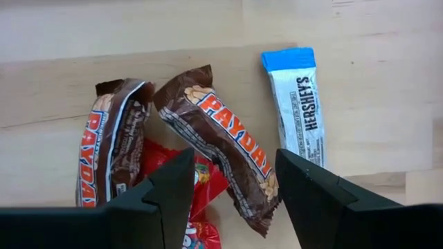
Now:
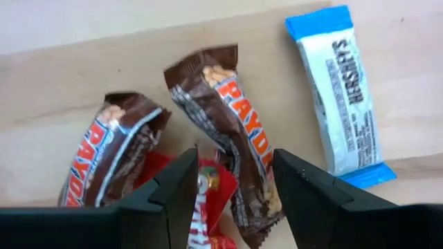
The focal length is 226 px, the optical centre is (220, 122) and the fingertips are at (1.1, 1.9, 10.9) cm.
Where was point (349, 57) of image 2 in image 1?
[309, 92]
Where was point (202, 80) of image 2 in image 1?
[185, 99]
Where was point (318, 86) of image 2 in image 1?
[282, 112]
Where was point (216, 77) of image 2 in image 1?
[197, 95]
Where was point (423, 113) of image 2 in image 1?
[365, 140]
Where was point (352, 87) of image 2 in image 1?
[309, 116]
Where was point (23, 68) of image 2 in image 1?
[18, 77]
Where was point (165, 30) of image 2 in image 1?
[153, 53]
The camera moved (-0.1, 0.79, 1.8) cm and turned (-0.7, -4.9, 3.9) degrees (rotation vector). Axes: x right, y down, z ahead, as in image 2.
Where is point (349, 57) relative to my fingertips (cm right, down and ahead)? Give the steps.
Match in image 1: (309, 92)
Lens distortion: small
Corrected for the turn = (309, 92) rotated by (0.7, 4.9, -3.9) degrees = (330, 81)
Parallax in y = 81 - 57 = 24 px
Pixels from centre = 81 - 122 = -41 px
Depth = (focal length * move down - pixels from centre * move ahead) / parallax = (226 * 0.79 - (-41) * 1.8) / 24 = (178.54 - (-73.8)) / 24 = 252.34 / 24 = 10.5 cm
Right of the camera = (x - centre x) * depth / focal length = (349 - 220) * 10.5 / 226 = 6.0 cm
Down from the camera = (y - centre y) * depth / focal length = (57 - 122) * 10.5 / 226 = -3.0 cm
Offset = (right, down, depth) - fingertips = (6.0, -3.0, 10.5) - (1.1, 1.9, 10.9) = (4.9, -4.9, -0.4) cm
Is that point where the fingertips would close? no
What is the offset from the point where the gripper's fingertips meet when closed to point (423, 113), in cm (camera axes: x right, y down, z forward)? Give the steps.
Match in image 1: (365, 140)
Lens distortion: small
Corrected for the turn = (365, 140) rotated by (0.7, 4.9, -3.9) degrees = (395, 127)
Parallax in x = 395 - 423 = -28 px
Pixels from centre = 395 - 220 = 175 px
Depth = (focal length * move right - pixels from centre * move ahead) / parallax = (226 * (-0.1) - 175 * 1.8) / (-28) = (-22.6 - 315) / (-28) = -337.6 / (-28) = 12.1 cm
Right of the camera: about 11.1 cm
Down from the camera: about -0.5 cm
Offset = (right, down, depth) - fingertips = (11.1, -0.5, 12.1) - (1.1, 1.9, 10.9) = (10.0, -2.4, 1.2) cm
Is that point where the fingertips would close? no
